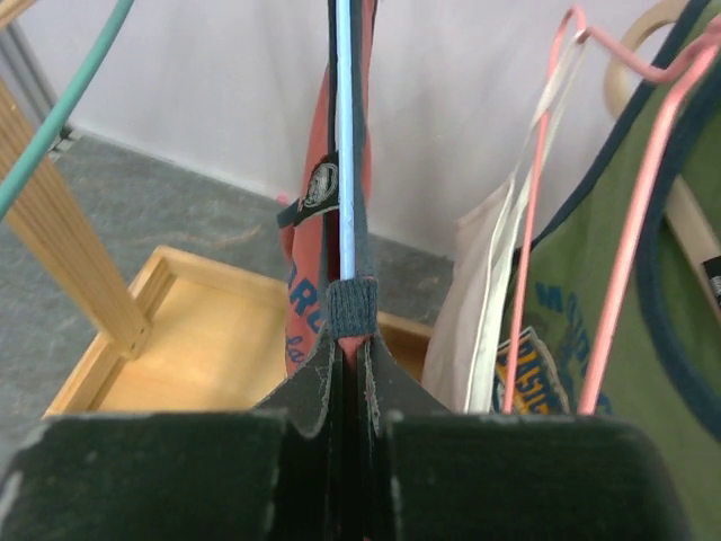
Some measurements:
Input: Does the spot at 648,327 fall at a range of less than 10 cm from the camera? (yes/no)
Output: no
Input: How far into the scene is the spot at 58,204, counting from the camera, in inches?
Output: 13 in
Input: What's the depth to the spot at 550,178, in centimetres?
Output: 53 cm
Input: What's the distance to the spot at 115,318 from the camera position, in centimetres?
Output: 46 cm
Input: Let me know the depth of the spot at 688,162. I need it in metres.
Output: 0.26 m
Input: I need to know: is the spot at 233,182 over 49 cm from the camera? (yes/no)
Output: yes
